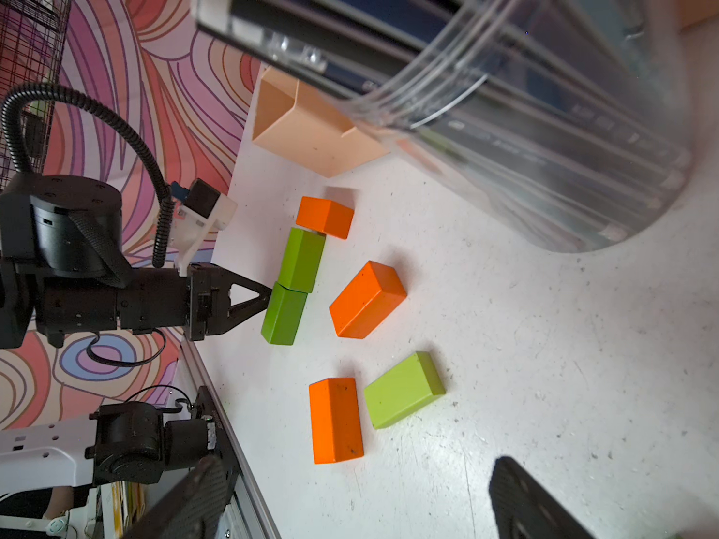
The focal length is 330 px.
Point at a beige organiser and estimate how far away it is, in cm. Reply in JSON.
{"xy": [300, 127], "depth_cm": 27.1}
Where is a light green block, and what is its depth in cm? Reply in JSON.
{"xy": [410, 385], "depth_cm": 22.3}
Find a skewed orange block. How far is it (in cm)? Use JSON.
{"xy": [322, 216], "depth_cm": 31.5}
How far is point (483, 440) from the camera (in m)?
0.20
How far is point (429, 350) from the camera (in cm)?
23.4
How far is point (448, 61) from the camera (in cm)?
7.1
